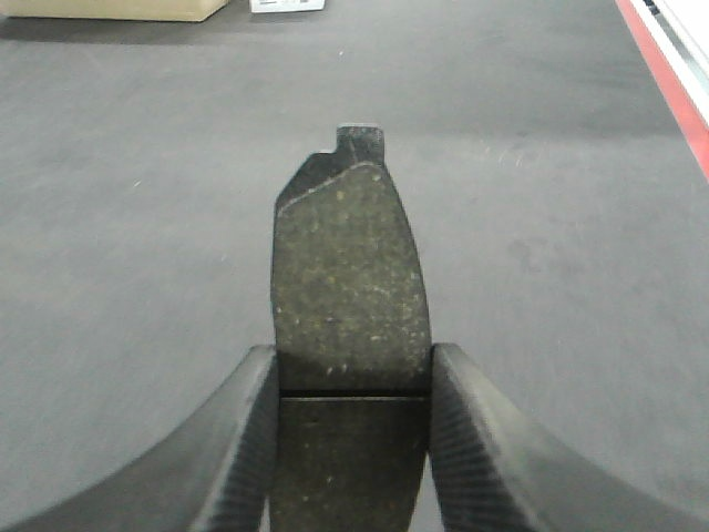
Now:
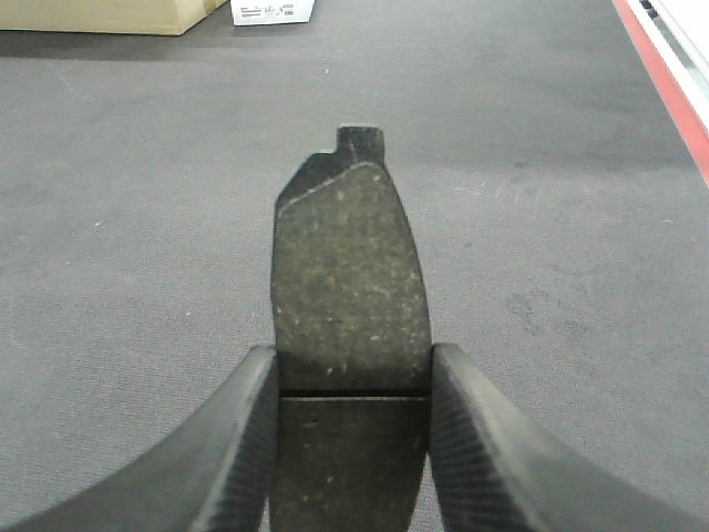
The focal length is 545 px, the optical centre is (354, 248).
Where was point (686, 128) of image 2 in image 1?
[675, 101]
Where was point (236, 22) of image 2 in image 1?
[254, 10]
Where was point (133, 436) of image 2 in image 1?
[182, 351]
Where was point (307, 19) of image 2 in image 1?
[321, 7]
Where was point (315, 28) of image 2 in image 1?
[329, 15]
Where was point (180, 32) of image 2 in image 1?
[201, 19]
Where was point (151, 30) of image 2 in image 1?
[174, 16]
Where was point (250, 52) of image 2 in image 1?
[269, 36]
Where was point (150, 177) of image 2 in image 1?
[181, 145]
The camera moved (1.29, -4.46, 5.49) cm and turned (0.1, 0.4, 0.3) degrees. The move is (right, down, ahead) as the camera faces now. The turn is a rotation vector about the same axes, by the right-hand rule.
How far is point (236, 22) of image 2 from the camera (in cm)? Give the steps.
Same point in image 1: (254, 10)
Lens distortion: small
With the camera's turn undone = (254, 10) rotated by (-0.1, -0.4, -0.3) degrees = (249, 11)
Disparity in x = 249 - 236 = 13 px
Pixels from centre = 249 - 354 = -105 px
Depth = (focal length · move right - pixels from centre · move ahead) / disparity = (545 · 1.29 - (-105) · 5.49) / 13 = (703.05 - (-576.45)) / 13 = 1279.5 / 13 = 98.4 cm
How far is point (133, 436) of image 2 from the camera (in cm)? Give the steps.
Same point in image 1: (182, 351)
Lens distortion: small
With the camera's turn undone = (182, 351) rotated by (-0.1, -0.4, -0.3) degrees = (178, 353)
Disparity in y = 353 - 436 = -83 px
Pixels from centre = 353 - 248 = 105 px
Depth = (focal length · move down - pixels from centre · move ahead) / disparity = (545 · (-4.46) - 105 · 5.49) / (-83) = (-2430.7 - 576.45) / (-83) = -3007.15 / (-83) = 36.2 cm
